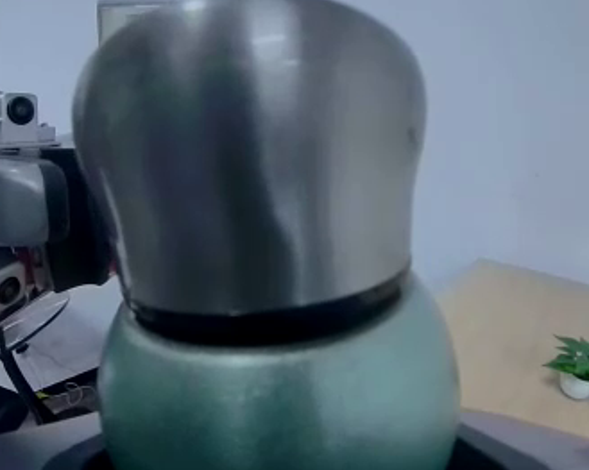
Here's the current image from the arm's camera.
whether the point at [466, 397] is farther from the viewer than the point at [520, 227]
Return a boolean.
False
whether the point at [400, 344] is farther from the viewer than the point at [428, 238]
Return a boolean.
False
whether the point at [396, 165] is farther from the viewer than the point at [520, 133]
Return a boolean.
False
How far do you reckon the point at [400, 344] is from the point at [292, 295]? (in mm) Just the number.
29
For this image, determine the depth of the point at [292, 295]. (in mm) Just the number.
59
